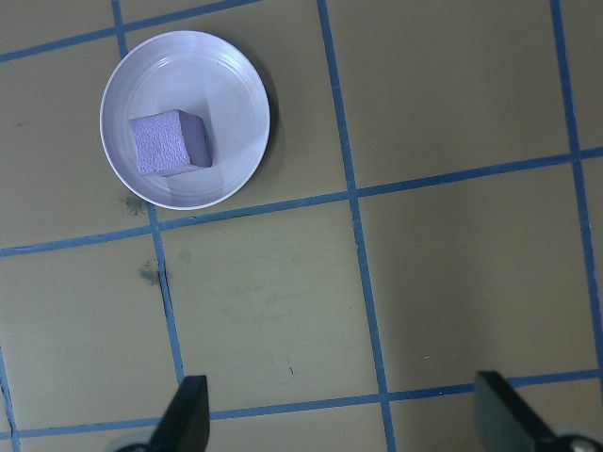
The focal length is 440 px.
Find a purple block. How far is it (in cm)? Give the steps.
Location: (171, 138)
Opposite edges: (136, 149), (205, 136)
Span in the image = √((205 - 136)² + (149 - 136)²) = 70 px
Actual span ≈ 7.7 cm
Depth = focal length · actual span / span in the image = 440 · 7.7 / 70 = 48.4 cm
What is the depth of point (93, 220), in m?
0.532
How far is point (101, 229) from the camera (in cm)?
53.1
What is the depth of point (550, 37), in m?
0.457
